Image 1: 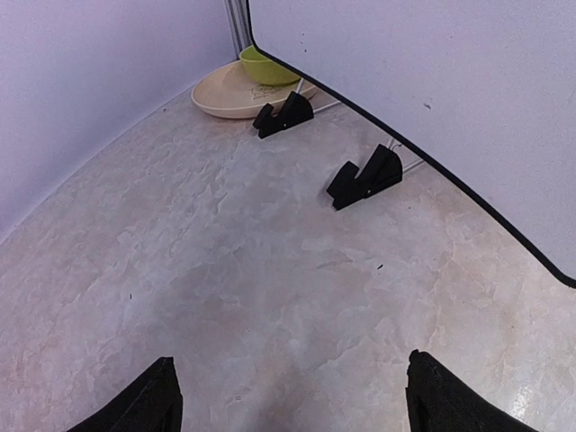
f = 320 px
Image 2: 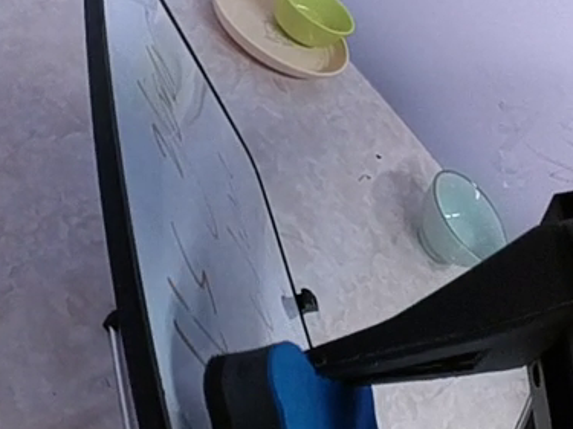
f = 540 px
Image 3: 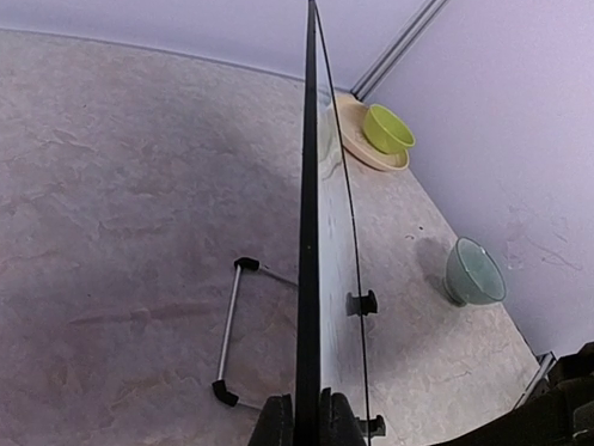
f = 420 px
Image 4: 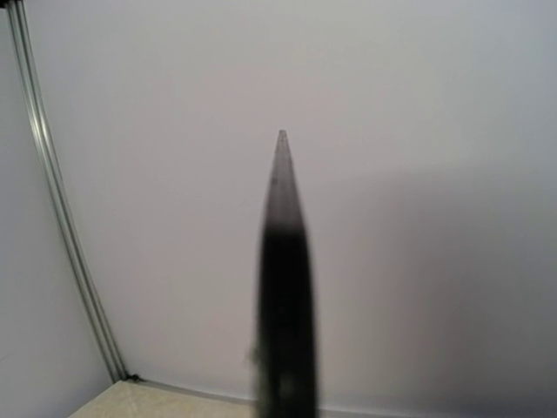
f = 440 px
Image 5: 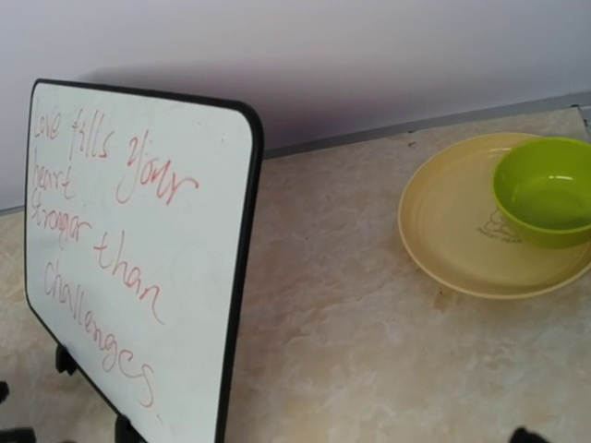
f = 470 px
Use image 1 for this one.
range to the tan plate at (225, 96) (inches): 17.6
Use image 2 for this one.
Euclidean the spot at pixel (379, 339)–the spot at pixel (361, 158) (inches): 20.5
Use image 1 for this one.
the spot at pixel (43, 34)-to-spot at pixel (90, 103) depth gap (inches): 4.3
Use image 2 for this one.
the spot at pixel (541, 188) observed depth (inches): 28.6
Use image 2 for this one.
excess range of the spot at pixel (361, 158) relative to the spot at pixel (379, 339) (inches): 19.9
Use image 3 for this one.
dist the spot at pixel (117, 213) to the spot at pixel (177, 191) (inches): 3.2
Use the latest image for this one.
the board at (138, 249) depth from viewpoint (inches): 14.0
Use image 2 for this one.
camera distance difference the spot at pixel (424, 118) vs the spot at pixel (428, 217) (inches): 9.0
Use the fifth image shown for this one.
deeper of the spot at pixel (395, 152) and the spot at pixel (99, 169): spot at pixel (395, 152)
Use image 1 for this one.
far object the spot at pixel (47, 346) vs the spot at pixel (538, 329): spot at pixel (47, 346)
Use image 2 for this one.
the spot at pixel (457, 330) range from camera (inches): 4.5
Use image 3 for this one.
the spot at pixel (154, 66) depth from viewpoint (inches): 22.0
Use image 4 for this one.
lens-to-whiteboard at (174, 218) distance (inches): 32.6
